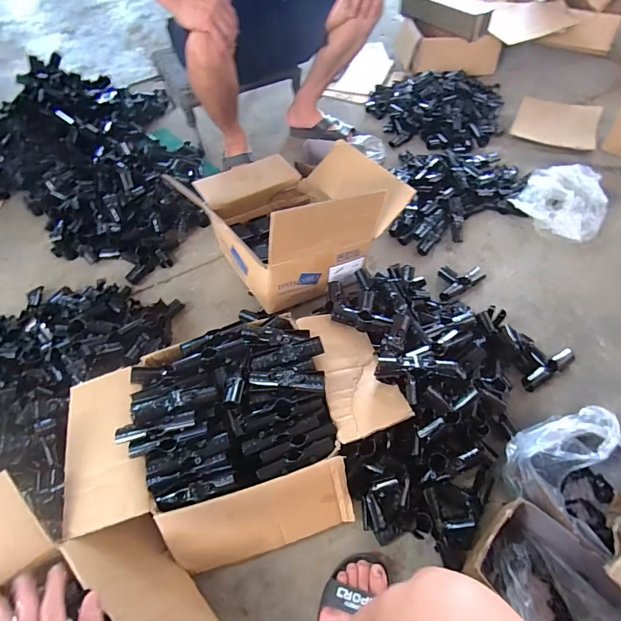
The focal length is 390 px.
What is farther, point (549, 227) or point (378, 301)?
point (549, 227)

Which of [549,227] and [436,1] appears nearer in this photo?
[549,227]

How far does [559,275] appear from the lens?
103.1 centimetres

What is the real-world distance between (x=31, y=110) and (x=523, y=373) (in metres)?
1.640

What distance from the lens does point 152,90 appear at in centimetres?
160.8

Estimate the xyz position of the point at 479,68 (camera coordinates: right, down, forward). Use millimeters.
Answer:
(716, -1026, 1663)

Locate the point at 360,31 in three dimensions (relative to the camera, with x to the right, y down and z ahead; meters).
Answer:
(0.148, -0.827, 1.164)

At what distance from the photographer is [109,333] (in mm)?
873

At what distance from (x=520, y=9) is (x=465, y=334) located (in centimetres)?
154.8

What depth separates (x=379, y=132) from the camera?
1469mm

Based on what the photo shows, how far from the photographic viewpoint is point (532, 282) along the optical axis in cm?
100.5

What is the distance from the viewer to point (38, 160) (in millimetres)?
1283

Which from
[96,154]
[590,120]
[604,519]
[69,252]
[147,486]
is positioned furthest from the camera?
[590,120]

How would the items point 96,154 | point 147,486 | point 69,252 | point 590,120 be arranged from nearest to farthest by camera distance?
point 147,486 → point 69,252 → point 96,154 → point 590,120

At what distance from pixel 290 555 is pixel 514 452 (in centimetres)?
43.3

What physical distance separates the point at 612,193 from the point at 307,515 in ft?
4.323

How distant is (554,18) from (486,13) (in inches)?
12.29

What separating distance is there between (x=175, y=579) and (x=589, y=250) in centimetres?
122.8

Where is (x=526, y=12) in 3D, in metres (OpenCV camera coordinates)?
(0.867, -1.197, 1.579)

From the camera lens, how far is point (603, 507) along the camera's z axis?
2.281ft

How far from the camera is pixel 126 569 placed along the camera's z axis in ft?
1.932

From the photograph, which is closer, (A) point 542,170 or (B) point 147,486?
(B) point 147,486

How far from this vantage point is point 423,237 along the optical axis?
1087 mm
